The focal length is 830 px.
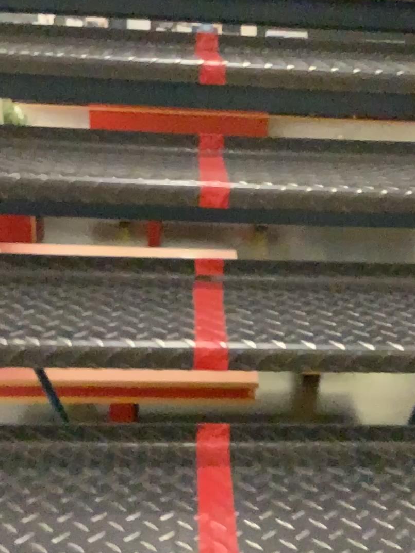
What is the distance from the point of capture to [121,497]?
1115 mm

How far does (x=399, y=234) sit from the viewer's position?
5.10 ft

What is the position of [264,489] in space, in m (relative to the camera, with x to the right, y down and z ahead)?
(0.08, 0.30, 1.13)

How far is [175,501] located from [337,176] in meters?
0.65

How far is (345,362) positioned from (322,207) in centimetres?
33

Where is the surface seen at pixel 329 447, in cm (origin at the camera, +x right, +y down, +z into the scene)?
(18, 26, 123)

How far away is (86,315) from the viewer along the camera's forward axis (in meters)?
1.28

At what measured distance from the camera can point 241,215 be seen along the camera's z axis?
1.45 m

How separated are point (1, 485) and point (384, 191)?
77 centimetres

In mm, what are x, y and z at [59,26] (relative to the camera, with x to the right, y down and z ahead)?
(-322, -547, 1896)

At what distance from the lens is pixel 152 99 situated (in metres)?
1.65

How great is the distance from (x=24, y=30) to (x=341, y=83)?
707 mm

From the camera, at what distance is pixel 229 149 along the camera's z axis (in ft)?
5.35

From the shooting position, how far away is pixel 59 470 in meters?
1.17

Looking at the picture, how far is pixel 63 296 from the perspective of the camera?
1.35 m

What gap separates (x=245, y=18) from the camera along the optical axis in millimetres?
1976
